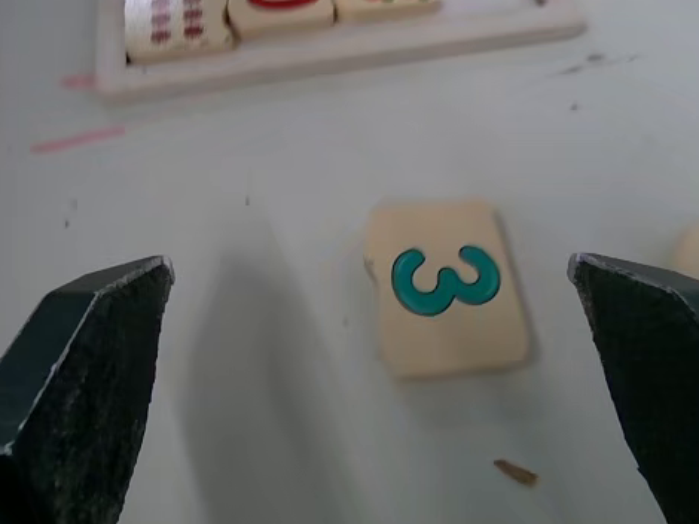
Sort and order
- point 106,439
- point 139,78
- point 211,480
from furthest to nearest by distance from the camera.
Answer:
point 139,78
point 211,480
point 106,439

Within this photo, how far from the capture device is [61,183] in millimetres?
133

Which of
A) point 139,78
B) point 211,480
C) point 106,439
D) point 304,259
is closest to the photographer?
point 106,439

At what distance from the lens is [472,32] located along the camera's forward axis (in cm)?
15.5

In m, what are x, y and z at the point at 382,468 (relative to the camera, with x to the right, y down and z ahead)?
(0.006, 0.037, 0.106)

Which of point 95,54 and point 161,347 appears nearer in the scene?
point 161,347

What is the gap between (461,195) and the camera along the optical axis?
0.133m

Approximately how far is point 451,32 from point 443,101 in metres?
0.024

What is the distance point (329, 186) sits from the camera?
0.134 m

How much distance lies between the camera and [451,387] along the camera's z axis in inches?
4.43

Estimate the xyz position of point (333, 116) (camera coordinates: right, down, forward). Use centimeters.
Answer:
(-0.4, -3.6, 14.3)

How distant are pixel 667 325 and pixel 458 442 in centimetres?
4.4

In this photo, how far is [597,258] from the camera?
3.92 inches

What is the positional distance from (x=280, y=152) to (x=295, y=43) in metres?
0.034

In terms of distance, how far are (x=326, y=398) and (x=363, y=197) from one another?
0.046 metres

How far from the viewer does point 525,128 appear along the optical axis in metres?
0.143

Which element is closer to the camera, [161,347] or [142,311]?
[142,311]

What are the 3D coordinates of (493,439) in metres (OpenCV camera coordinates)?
(0.026, 0.032, 0.108)

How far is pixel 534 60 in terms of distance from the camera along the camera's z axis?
154 millimetres

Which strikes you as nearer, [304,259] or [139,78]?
[304,259]

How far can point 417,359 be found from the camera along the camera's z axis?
0.113m

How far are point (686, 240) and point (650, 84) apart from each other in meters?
0.048

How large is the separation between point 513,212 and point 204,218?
69 mm
